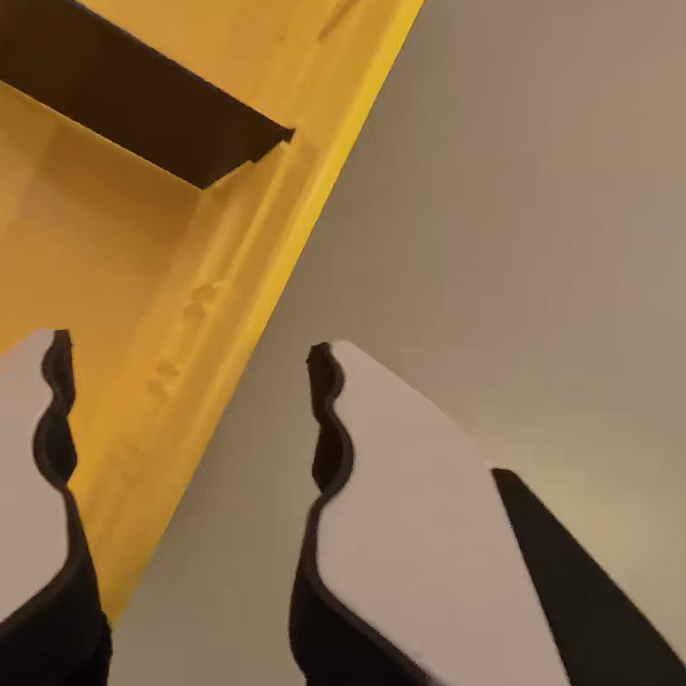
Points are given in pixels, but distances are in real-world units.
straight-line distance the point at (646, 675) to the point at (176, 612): 0.19 m
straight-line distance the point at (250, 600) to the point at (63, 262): 0.15 m
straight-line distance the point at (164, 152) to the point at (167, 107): 0.03 m
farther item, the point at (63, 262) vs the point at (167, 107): the point at (63, 262)
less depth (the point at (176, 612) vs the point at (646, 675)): the point at (646, 675)
